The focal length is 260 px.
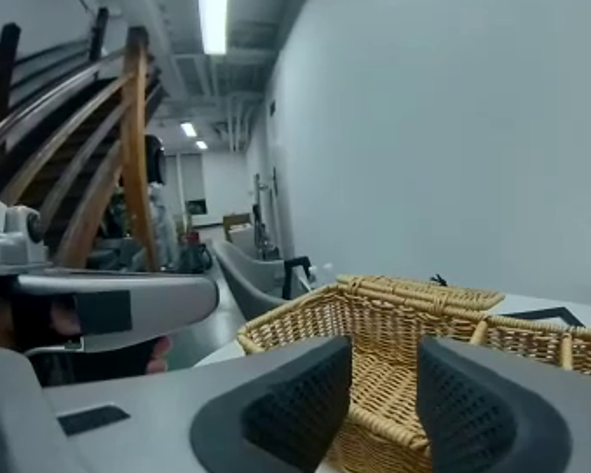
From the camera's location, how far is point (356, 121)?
3.216 feet

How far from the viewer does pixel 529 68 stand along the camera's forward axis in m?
0.287

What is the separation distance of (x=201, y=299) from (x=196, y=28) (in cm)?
321.2

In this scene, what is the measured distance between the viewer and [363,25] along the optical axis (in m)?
0.807

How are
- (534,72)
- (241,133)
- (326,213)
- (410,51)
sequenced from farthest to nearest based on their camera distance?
(241,133), (326,213), (410,51), (534,72)

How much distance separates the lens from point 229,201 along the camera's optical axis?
470.8 cm

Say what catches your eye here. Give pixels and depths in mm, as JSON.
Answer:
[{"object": "box", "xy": [586, 356], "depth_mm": 120}]

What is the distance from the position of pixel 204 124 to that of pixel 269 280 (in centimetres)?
394.2

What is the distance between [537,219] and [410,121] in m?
0.452

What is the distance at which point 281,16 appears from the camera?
218.7cm

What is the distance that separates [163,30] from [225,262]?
2729mm

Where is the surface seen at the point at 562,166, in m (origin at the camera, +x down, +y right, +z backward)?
(-0.108, 0.421, -0.275)

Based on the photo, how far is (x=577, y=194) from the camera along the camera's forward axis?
0.257 meters

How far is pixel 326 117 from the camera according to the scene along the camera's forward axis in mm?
1303

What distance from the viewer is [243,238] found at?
4.343 m

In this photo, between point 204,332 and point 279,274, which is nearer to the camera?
point 279,274

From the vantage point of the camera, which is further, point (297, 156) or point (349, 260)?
point (297, 156)

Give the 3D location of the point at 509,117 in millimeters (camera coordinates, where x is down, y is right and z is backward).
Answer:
(-223, 387, -354)
